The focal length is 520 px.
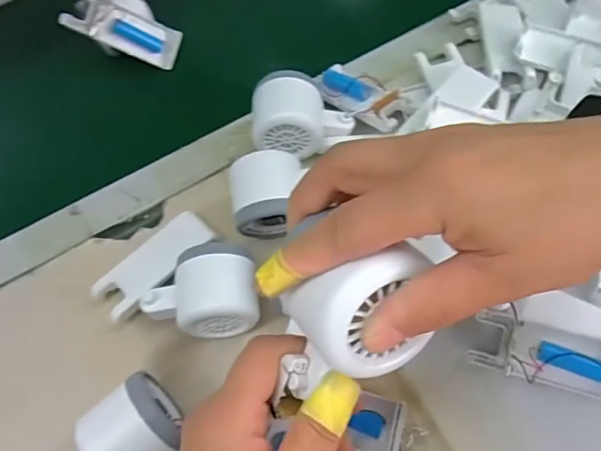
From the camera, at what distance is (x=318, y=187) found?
222 millimetres

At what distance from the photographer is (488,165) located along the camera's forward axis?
168 mm

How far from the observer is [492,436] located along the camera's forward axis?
1.212 feet

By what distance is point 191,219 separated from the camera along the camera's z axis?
43.8cm

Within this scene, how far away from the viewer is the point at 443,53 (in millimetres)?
476

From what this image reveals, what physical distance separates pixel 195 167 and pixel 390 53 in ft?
0.69

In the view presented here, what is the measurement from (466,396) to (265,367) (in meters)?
0.21

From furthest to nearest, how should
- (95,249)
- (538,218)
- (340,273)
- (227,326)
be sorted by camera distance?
(95,249) → (227,326) → (340,273) → (538,218)

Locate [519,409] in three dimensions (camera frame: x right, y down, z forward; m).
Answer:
(0.155, 0.130, 0.370)

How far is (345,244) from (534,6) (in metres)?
0.40

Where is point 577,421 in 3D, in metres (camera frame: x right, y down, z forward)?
(0.189, 0.134, 0.357)

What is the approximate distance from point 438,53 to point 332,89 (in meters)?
0.10

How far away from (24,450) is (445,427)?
0.30m

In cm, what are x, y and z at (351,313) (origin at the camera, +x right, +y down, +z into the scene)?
(1.9, 3.3, 19.8)

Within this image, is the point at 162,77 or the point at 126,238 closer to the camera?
the point at 126,238

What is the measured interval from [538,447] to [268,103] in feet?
1.04

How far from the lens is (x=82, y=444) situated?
32.7 cm

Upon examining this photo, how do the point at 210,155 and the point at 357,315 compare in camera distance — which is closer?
the point at 357,315

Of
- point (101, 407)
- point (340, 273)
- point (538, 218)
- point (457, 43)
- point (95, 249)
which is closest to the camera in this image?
point (538, 218)

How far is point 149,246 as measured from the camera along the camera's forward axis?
42.8 centimetres

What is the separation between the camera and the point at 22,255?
453mm

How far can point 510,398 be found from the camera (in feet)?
1.23

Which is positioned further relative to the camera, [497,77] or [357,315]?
[497,77]
